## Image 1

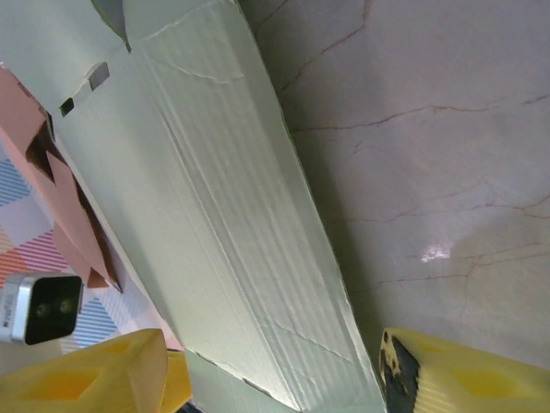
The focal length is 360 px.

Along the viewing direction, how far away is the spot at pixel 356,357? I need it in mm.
about 112 mm
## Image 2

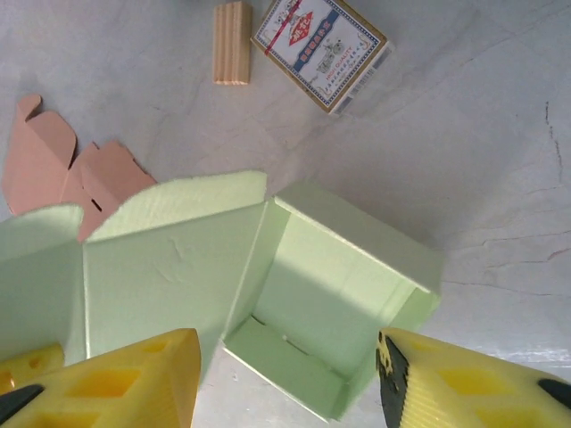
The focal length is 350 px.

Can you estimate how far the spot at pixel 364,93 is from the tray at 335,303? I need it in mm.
about 160 mm
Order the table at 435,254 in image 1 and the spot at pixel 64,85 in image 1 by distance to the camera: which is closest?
the table at 435,254 in image 1
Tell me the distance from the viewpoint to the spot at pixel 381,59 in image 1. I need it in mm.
about 79 mm
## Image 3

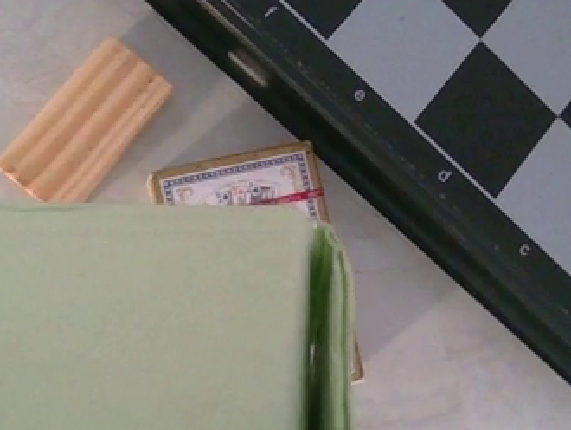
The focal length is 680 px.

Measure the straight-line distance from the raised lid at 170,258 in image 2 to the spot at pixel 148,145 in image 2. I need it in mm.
about 228 mm
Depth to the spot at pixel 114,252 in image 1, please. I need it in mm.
about 388 mm
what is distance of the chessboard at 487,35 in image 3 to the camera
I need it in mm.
about 239 mm
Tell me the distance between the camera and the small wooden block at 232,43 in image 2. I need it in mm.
about 278 mm
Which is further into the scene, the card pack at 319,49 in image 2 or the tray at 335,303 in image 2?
the tray
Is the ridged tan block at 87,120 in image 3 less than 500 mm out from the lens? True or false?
true
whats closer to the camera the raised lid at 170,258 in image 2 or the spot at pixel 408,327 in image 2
the raised lid at 170,258 in image 2
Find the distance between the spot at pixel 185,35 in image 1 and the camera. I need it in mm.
about 92 mm
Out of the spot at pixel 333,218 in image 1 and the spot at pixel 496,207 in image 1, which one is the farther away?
the spot at pixel 333,218 in image 1
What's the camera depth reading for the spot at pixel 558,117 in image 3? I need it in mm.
about 243 mm
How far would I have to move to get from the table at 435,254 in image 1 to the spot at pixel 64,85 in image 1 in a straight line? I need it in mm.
about 146 mm
